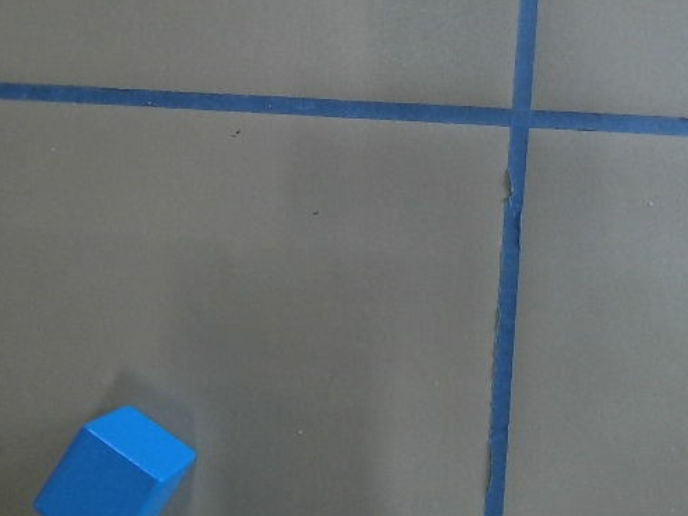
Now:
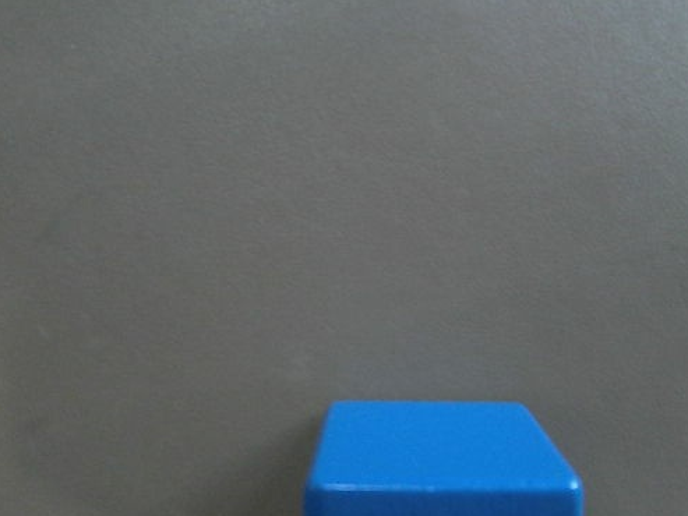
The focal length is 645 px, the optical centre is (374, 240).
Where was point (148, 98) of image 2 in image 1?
[98, 242]
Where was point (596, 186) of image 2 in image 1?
[260, 355]
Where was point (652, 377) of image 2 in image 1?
[251, 448]
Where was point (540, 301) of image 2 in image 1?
[217, 394]
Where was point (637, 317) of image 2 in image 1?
[255, 419]
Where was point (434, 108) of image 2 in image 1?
[207, 294]
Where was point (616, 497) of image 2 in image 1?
[214, 494]
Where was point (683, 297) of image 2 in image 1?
[278, 419]
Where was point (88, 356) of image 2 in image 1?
[30, 335]
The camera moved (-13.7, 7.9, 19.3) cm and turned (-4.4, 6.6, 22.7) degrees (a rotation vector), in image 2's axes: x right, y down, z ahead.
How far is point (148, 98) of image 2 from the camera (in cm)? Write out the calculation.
In image 1: (98, 242)
Lens distortion: small
Corrected for the turn = (98, 242) rotated by (4.4, -6.6, -22.7) degrees = (22, 320)
Shift in y = 320 − 98 = 222 px
Pixels from centre = 320 − 240 = 80 px
Depth = (focal length × move down − pixels from centre × move ahead) ÷ shift = (645 × 7.9 − 80 × 19.3) ÷ 222 = (5095.5 − 1544) ÷ 222 = 3551.5 ÷ 222 = 16.0 cm
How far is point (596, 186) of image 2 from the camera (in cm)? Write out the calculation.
In image 1: (260, 355)
Lens distortion: small
Corrected for the turn = (260, 355) rotated by (4.4, -6.6, -22.7) degrees = (230, 358)
Shift in x = 230 − 596 = -366 px
Pixels from centre = 230 − 374 = -144 px
Depth = (focal length × move right − pixels from centre × move ahead) ÷ shift = (645 × (-13.7) − (-144) × 19.3) ÷ (-366) = (-8836.5 − (-2779.2)) ÷ (-366) = -6057.3 ÷ (-366) = 16.6 cm
